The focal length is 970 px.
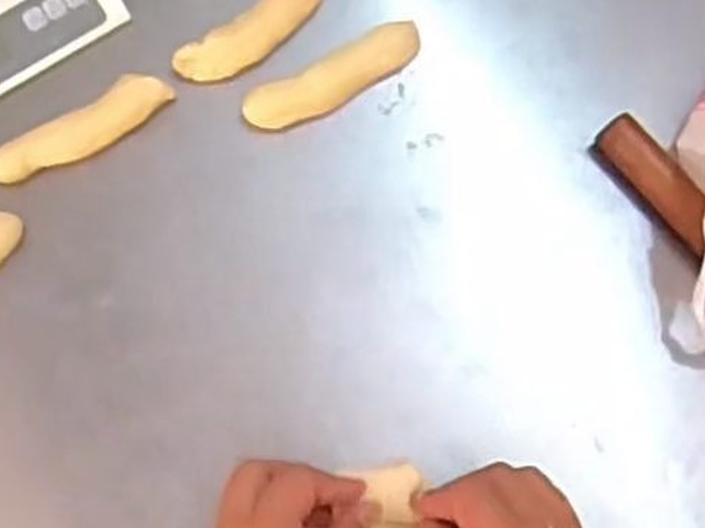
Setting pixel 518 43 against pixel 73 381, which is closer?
pixel 73 381

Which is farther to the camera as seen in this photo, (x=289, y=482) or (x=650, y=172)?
(x=650, y=172)

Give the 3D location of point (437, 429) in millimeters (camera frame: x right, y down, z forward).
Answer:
(50, 99, 582)

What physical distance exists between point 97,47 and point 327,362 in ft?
0.836

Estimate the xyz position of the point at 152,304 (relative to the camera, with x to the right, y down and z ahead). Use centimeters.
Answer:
(-12.3, 2.5, 59.3)

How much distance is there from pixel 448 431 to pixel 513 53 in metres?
0.250

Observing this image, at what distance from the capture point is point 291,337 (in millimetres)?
597

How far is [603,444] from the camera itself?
0.579 metres

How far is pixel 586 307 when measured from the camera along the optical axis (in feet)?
1.982

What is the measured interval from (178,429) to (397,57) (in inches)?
10.81

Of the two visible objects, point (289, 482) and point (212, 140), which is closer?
point (289, 482)

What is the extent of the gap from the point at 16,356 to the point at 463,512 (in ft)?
0.926

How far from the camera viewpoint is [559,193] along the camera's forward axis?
0.619 meters

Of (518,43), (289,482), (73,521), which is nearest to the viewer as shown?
(289,482)

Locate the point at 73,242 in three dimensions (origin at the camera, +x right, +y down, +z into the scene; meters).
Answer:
(-0.173, -0.013, 0.596)

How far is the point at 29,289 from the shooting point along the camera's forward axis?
0.590 m

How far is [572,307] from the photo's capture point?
60.4 cm

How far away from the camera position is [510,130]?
62.7cm

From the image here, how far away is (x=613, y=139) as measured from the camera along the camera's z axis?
1.997 feet

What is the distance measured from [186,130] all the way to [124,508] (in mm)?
236

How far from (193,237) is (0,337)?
0.434 feet

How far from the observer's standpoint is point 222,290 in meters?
0.597

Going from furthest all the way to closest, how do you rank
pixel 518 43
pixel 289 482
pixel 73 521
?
pixel 518 43 > pixel 73 521 > pixel 289 482
